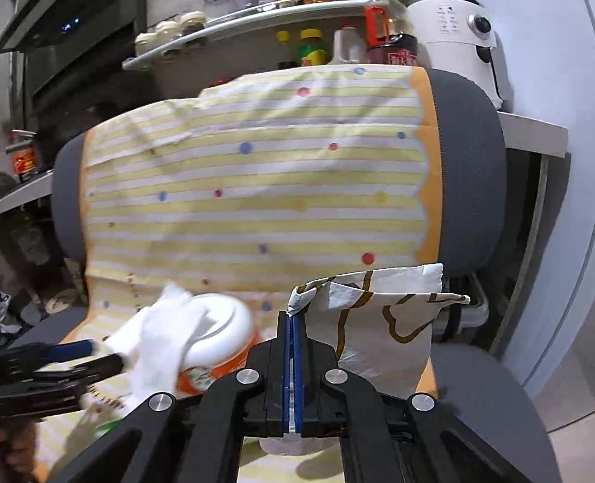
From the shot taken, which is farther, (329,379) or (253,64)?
(253,64)

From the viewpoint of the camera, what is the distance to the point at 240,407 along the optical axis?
66 millimetres

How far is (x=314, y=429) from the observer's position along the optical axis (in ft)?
0.208

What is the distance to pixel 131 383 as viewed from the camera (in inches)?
10.85

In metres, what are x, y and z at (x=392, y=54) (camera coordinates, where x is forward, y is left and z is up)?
(0.425, -0.184, 0.361)

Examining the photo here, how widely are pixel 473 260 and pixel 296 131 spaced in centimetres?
26.9

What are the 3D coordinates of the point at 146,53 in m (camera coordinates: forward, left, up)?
(0.618, 0.455, 0.587)

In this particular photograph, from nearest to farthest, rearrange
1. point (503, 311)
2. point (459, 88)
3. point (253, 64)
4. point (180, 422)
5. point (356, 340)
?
point (180, 422) → point (356, 340) → point (459, 88) → point (503, 311) → point (253, 64)

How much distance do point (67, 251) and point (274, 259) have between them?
19.27 inches

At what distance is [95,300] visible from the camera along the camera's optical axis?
1.435 feet

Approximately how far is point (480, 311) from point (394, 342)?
1.609ft

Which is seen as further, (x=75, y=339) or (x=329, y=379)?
(x=75, y=339)

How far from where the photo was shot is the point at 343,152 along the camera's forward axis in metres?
0.301

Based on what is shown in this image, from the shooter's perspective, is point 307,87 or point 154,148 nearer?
point 307,87

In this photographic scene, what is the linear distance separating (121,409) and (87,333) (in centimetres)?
22.8

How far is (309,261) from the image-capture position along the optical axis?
1.089ft

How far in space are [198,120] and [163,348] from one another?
10.89 inches

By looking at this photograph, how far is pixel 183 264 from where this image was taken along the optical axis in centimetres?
36.4

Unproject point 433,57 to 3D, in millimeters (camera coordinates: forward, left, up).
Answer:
(449, -293, 398)

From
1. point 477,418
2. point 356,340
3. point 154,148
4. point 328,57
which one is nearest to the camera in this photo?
point 356,340

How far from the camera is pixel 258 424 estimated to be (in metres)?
0.064

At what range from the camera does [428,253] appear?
307 millimetres

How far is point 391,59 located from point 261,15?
370mm
